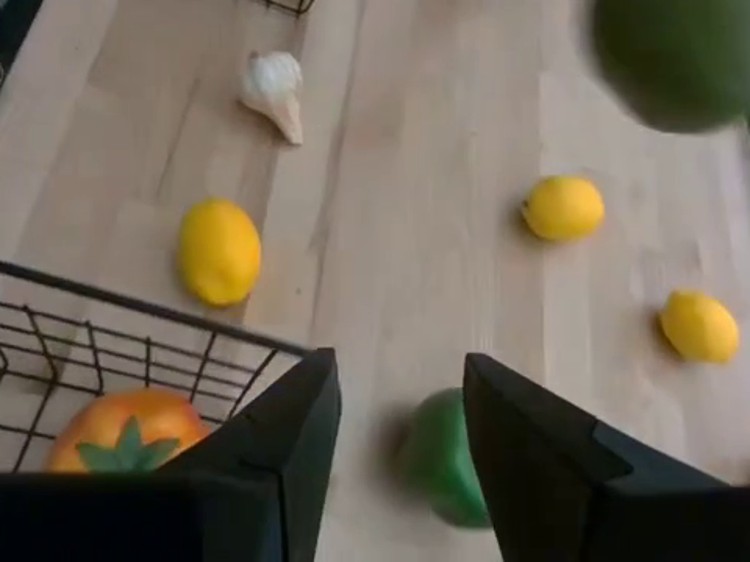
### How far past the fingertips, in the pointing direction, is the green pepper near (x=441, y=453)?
Around 0.128 meters

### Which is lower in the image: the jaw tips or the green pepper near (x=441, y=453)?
The green pepper near (x=441, y=453)

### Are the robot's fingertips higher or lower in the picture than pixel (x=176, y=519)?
Higher

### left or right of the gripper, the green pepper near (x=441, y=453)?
Right

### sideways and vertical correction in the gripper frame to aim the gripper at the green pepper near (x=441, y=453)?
Right by 0.034 meters, down by 0.127 meters

